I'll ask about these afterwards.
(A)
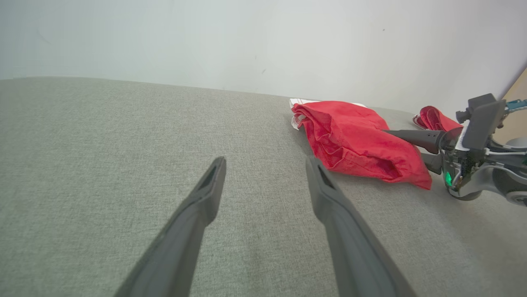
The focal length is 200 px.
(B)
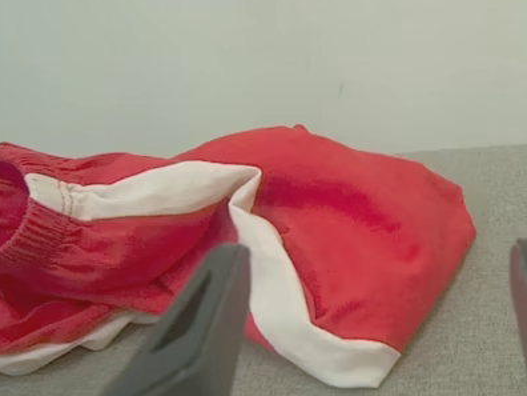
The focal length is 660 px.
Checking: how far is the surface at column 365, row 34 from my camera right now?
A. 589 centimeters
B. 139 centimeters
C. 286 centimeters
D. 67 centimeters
D

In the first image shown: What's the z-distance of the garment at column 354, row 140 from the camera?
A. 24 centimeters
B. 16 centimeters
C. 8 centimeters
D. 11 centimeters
A

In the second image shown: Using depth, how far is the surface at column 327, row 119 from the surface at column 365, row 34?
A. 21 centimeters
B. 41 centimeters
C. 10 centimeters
C

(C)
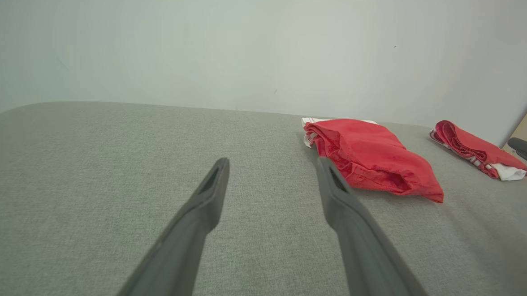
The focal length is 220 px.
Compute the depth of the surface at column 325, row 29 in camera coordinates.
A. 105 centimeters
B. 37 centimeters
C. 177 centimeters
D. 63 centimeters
D

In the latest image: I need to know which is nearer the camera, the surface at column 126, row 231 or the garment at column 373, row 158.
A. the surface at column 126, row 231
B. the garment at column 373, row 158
A

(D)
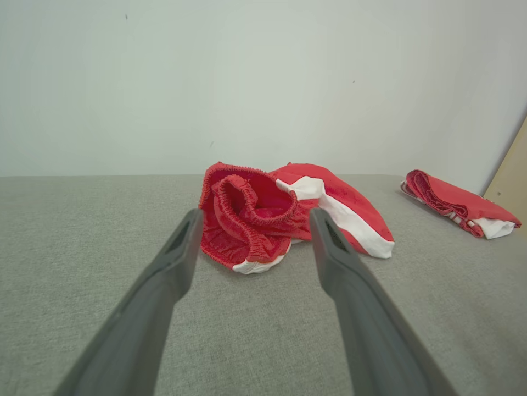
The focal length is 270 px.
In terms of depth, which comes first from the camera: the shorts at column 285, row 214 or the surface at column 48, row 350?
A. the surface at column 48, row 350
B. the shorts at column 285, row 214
A

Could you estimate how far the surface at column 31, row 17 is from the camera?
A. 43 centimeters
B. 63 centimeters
A

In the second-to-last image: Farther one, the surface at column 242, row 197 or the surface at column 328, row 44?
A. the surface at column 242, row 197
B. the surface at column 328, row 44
B

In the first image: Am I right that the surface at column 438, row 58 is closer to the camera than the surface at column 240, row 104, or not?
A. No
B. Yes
A

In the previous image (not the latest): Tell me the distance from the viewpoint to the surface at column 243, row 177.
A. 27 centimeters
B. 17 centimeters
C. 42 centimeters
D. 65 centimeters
A

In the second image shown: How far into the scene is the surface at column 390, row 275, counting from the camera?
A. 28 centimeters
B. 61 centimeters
A

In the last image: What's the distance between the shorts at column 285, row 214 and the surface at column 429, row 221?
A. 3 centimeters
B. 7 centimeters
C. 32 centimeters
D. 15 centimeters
C

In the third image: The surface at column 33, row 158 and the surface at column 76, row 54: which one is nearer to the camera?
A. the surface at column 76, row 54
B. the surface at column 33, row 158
B

